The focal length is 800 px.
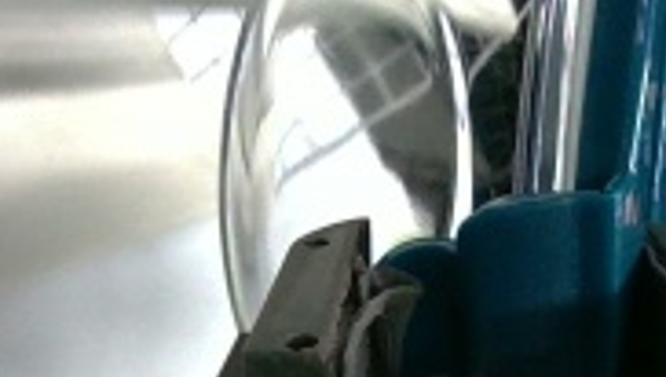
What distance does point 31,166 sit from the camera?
0.35m

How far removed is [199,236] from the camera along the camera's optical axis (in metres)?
0.43

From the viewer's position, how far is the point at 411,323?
0.10 metres

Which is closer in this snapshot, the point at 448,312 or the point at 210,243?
the point at 448,312

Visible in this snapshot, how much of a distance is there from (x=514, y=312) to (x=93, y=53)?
1.177 feet

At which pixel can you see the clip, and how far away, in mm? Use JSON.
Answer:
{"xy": [547, 375], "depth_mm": 92}

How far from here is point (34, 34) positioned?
0.39m

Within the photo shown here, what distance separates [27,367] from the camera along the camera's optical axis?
0.32 m

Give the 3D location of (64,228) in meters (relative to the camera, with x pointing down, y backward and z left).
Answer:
(0.018, -0.348, 0.111)

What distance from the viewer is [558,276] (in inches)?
3.57

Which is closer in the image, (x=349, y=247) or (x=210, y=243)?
(x=349, y=247)

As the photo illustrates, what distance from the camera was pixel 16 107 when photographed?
0.36m

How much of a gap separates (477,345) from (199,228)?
34.5 cm

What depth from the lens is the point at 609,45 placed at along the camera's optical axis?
101mm

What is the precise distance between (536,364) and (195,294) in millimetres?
328

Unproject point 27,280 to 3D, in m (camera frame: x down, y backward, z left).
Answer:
(0.038, -0.337, 0.123)
